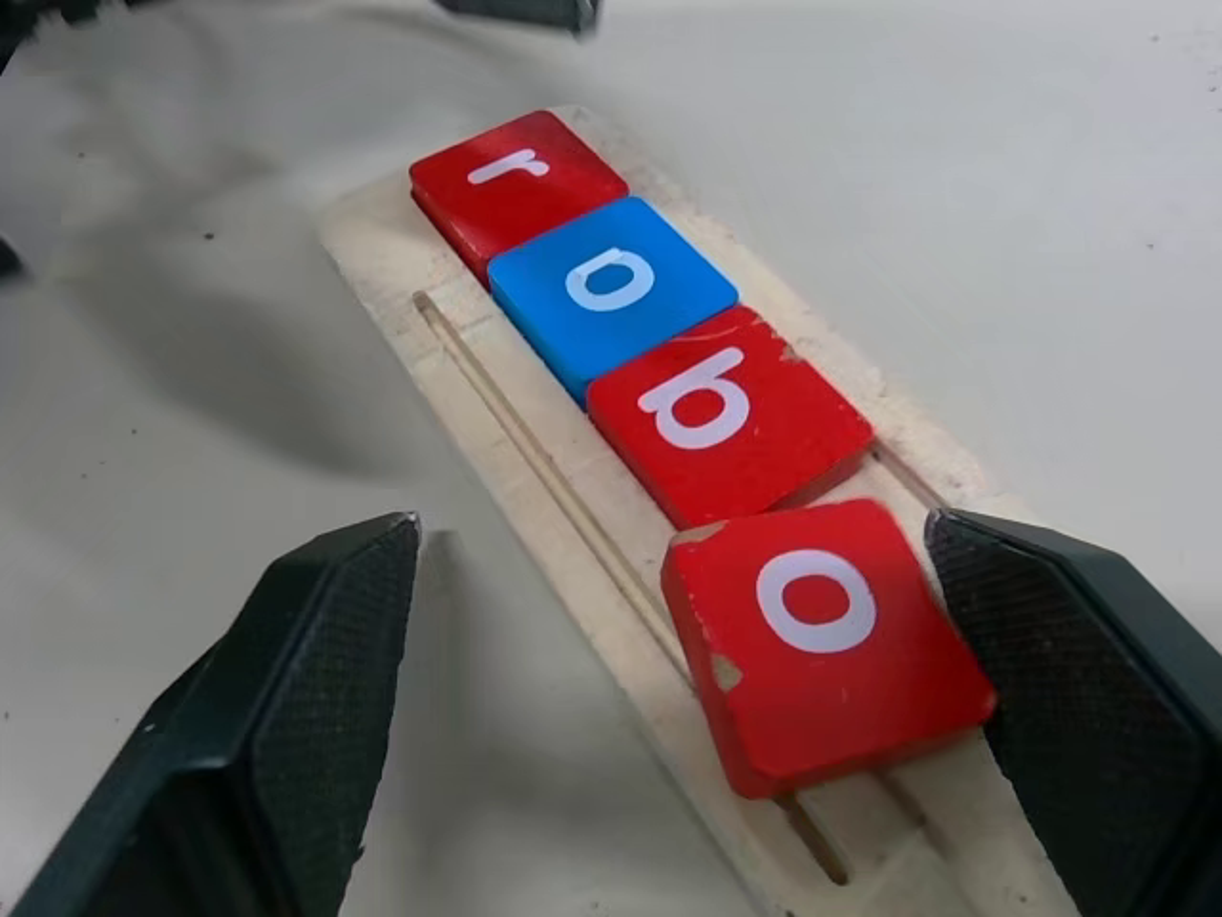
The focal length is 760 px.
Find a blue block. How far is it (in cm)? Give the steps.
Position in the image: (608, 285)
Endpoints: (529, 339), (681, 236)
Size in the image = √((681 − 529)² + (339 − 236)²) = 184 px
Physical size ≈ 3.1 cm
Depth = focal length × physical size ÷ size in the image = 760 × 3.1 ÷ 184 = 12.8 cm
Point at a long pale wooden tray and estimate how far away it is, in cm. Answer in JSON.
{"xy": [927, 839], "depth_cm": 8.3}
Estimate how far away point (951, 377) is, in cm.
12.1
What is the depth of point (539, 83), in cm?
16.7
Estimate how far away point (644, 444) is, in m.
0.106
